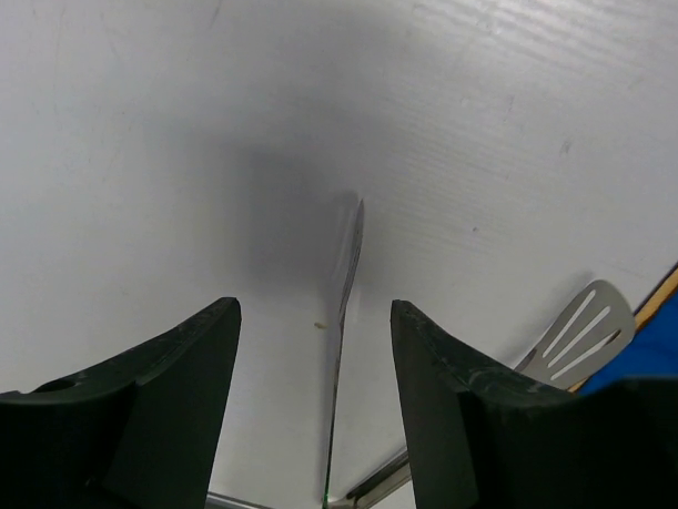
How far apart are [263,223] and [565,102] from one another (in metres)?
0.14

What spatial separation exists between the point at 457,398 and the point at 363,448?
26.4 centimetres

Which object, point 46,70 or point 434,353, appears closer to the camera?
point 434,353

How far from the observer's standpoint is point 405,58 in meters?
0.18

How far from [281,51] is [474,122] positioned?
86mm

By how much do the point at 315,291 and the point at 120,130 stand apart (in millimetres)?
125

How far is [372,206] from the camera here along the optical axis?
0.694ft

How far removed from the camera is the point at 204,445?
0.362ft

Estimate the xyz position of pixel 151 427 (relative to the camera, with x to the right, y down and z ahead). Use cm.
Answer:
(-3.4, 3.2, 7.8)

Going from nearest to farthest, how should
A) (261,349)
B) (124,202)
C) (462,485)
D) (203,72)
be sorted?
(462,485) → (203,72) → (124,202) → (261,349)

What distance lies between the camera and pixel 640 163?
19.0 centimetres

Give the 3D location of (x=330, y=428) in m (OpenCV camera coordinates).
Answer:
(-0.006, 0.121, 0.300)

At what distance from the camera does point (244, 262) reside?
23.4 cm

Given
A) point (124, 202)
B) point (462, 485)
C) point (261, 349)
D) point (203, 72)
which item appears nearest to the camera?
point (462, 485)

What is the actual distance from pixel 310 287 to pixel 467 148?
0.11 m

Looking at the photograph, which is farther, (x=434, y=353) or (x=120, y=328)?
(x=120, y=328)

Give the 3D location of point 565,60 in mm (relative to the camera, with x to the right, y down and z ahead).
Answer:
(89, -76, 172)

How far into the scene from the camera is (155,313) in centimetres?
25.9

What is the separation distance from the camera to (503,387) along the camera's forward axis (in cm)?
7.6

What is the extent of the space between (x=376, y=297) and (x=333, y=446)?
13.7 centimetres

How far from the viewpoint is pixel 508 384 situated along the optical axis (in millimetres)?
77

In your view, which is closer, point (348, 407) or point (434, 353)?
point (434, 353)

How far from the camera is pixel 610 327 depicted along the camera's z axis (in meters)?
0.23
